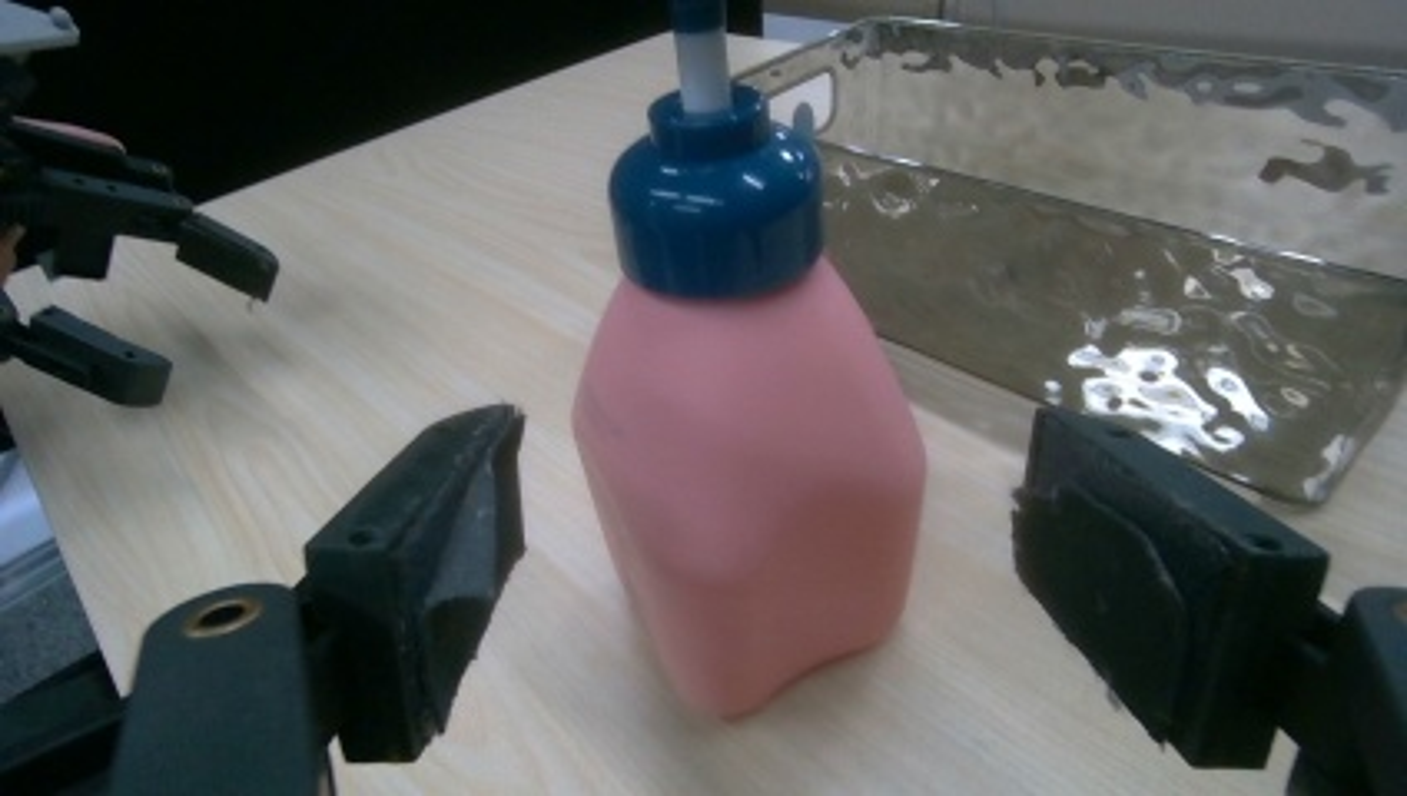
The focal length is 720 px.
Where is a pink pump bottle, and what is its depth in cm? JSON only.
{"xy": [748, 446], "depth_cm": 13.0}
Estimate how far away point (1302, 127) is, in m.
0.287
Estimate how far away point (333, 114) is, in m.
0.951
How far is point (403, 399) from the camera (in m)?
0.300
